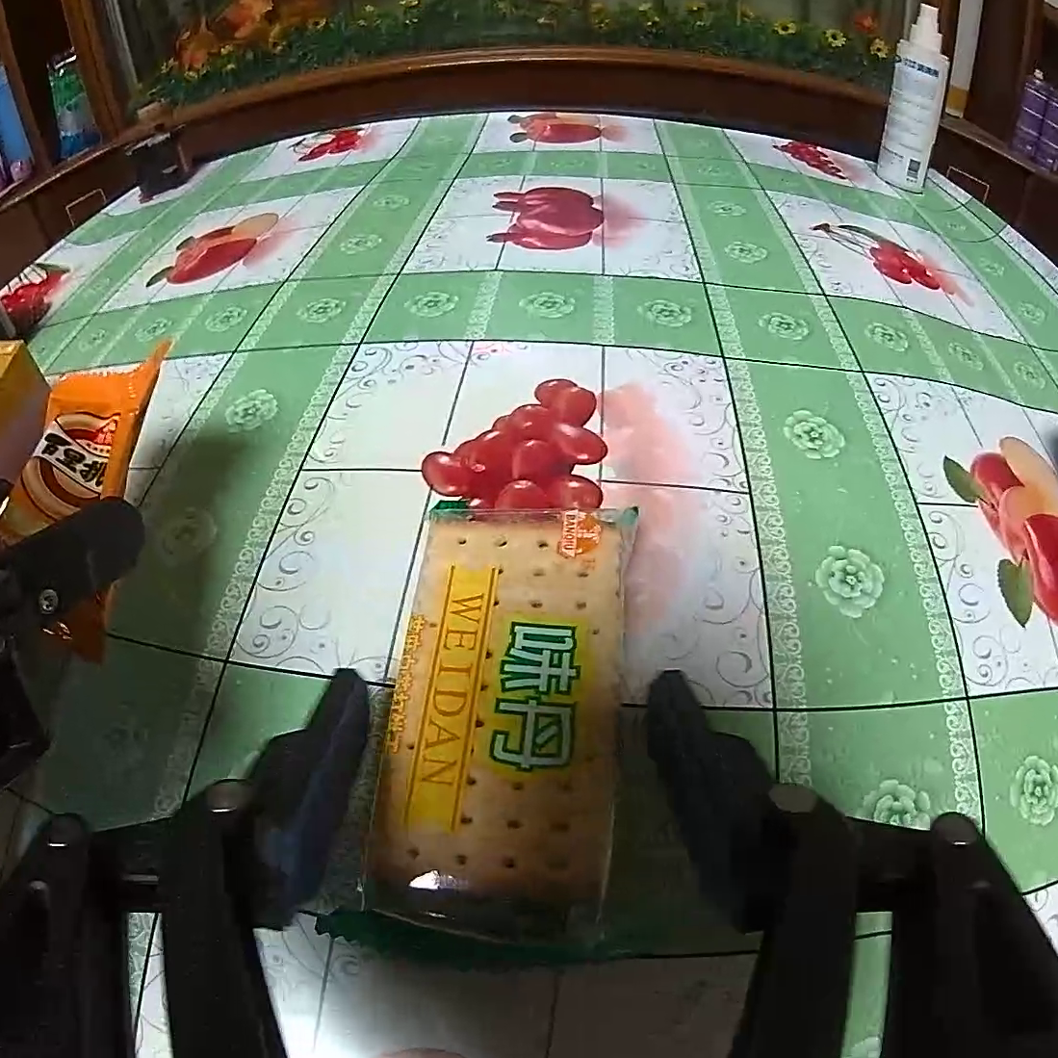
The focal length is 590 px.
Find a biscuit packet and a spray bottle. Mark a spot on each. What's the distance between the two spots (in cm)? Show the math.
Biscuit packet: at (495, 793), depth ~ 9.9 cm
Spray bottle: at (917, 98), depth ~ 28.7 cm
Difference in the image plane ~ 50.9 cm
Depth difference = 28.7 - 9.9 = 18.8 cm
Distance = sqrt(difference in the image plane**2 + depth difference**2) = sqrt(50.9**2 + 18.8**2) = 54.3 cm
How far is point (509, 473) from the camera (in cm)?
17.8
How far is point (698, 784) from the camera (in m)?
0.08
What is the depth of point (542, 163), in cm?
35.3
